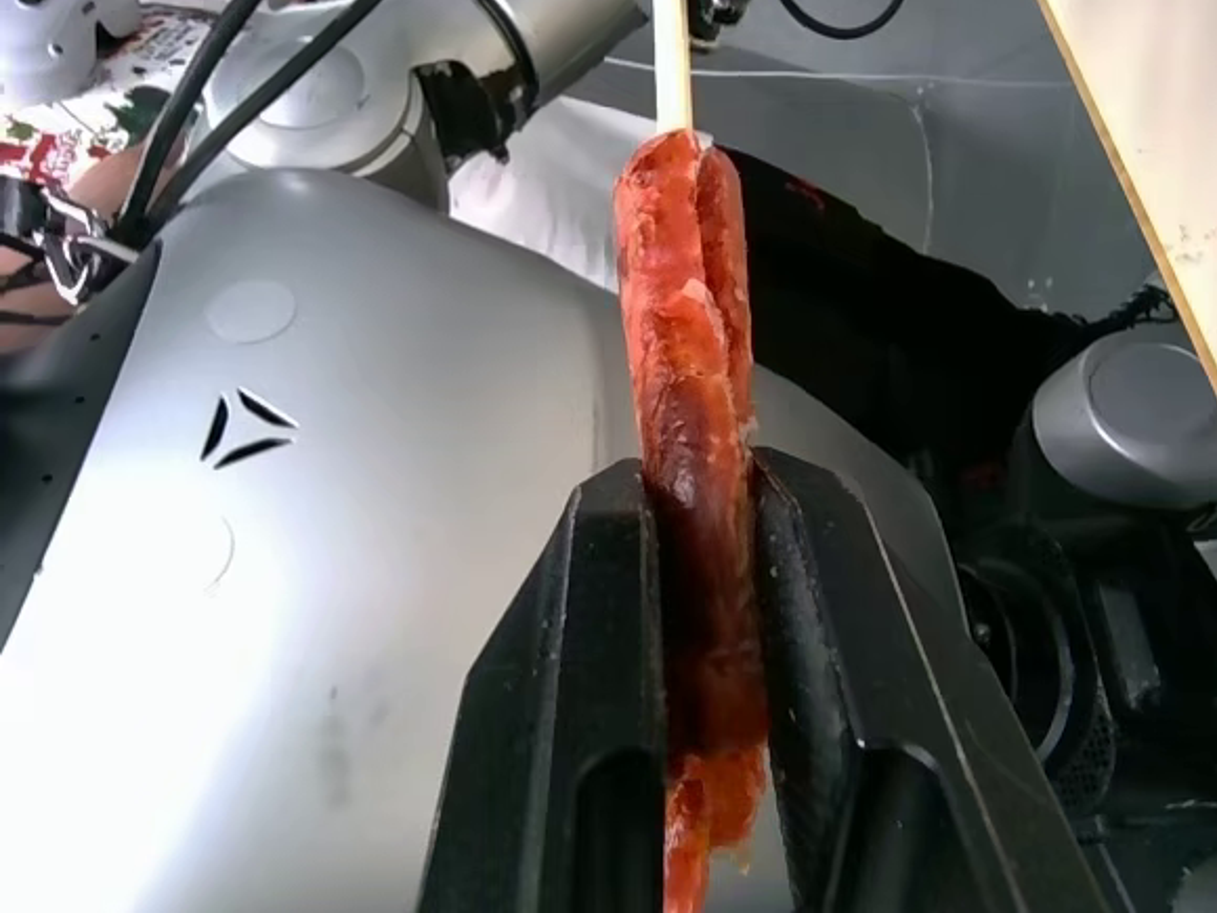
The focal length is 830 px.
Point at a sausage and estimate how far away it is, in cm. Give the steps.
Location: (678, 189)
Opposite edges: (673, 133), (719, 847)
Apparent span = √((719 − 673)² + (847 − 133)²) = 715 px
Actual span ≈ 8.0 cm
Distance from the camera = focal length × actual span / apparent span = 830 × 8.0 / 715 = 9.3 cm
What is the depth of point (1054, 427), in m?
0.40
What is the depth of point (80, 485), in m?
0.17
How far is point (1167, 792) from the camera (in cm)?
31.7
